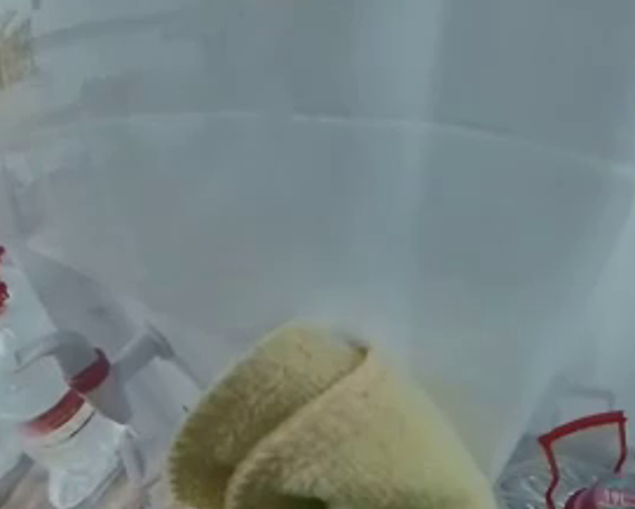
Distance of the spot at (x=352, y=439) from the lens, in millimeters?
56

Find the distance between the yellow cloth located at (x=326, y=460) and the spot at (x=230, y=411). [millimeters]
24

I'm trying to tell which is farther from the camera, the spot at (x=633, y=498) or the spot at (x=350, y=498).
spot at (x=633, y=498)

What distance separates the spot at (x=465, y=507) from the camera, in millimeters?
49

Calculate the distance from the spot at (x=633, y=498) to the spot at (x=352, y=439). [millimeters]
333

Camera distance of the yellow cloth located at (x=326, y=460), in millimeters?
56

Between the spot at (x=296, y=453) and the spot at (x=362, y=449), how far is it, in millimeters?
12

